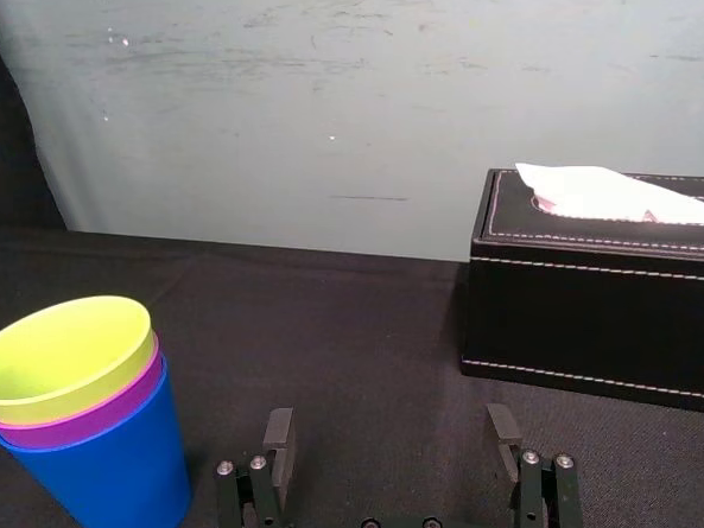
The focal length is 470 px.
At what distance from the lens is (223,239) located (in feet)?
2.728

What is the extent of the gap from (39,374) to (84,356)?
18 mm

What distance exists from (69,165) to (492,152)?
741 mm

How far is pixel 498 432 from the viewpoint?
0.159 meters

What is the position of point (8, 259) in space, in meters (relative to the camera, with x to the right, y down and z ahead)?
(-0.361, -0.005, 0.494)

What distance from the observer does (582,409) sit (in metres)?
0.262

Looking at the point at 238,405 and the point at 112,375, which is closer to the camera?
the point at 112,375

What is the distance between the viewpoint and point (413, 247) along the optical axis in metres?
0.721

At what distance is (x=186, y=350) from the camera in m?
0.338

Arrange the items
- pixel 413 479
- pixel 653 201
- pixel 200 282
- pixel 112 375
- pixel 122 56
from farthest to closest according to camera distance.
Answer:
pixel 122 56 > pixel 200 282 > pixel 653 201 > pixel 413 479 > pixel 112 375

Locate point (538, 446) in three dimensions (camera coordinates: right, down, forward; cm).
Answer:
(9.9, 9.7, 24.3)

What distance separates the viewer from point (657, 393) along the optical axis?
0.258 m

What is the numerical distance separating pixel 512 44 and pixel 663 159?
9.11 inches

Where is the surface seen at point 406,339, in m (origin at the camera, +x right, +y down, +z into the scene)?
(0.039, 0.054, 0.331)

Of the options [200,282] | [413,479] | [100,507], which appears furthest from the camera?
[200,282]

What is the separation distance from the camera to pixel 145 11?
67.8 cm

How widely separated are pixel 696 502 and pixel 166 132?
78.7 cm

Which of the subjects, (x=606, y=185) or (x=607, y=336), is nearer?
(x=607, y=336)

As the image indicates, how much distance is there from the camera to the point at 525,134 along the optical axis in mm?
596

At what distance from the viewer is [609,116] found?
55.8 cm

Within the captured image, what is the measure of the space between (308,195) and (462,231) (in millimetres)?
243

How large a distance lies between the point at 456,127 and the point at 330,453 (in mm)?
488

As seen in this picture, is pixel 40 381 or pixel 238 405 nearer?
pixel 40 381
